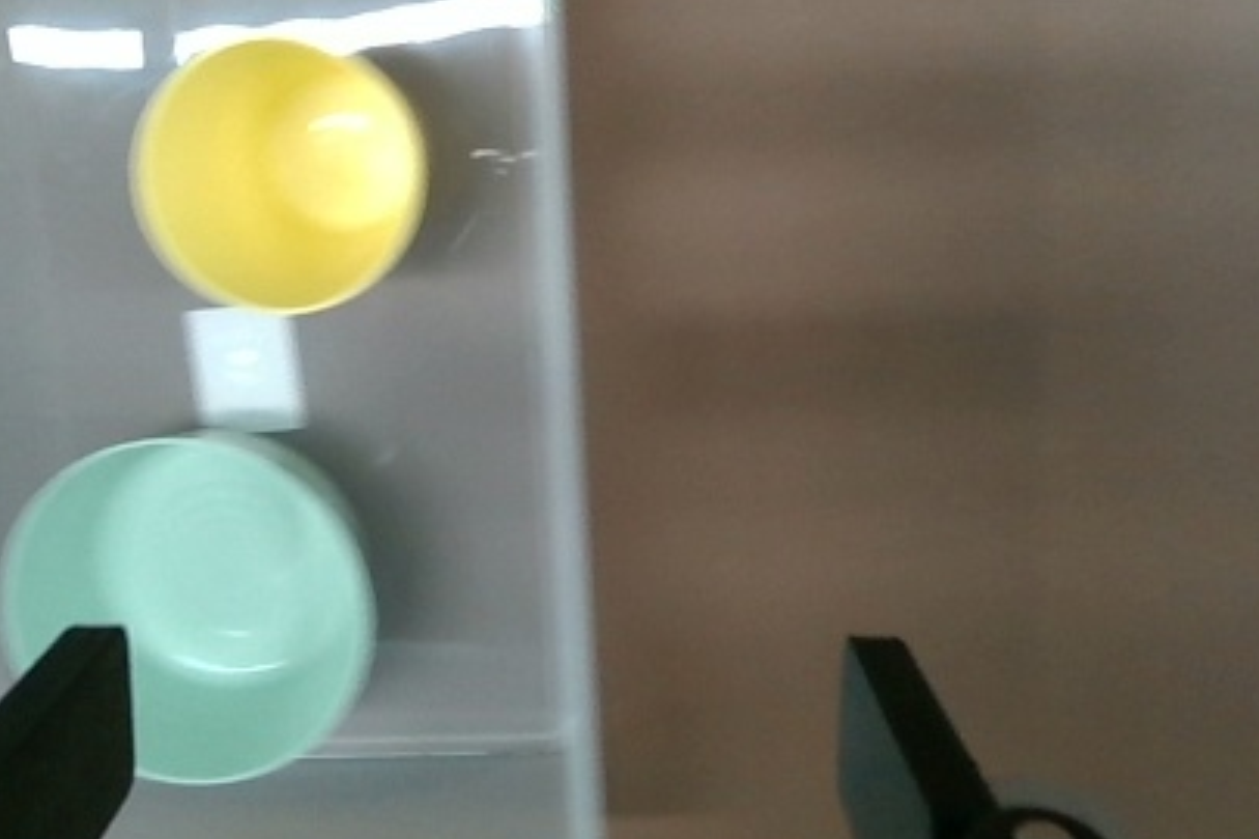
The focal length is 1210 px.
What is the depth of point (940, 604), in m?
0.425
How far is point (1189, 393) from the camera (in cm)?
40.9
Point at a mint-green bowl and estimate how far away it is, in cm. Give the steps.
Position in the image: (206, 542)
Edge pixels: (144, 442), (228, 780)
Span in the image = √((228 − 144)² + (780 − 442)²) = 348 px
Physical span ≈ 11.7 cm
Depth = focal length × physical span ÷ span in the image = 1210 × 11.7 ÷ 348 = 40.7 cm
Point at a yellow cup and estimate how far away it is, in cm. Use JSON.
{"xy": [278, 169], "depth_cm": 39.7}
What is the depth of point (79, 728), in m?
0.135
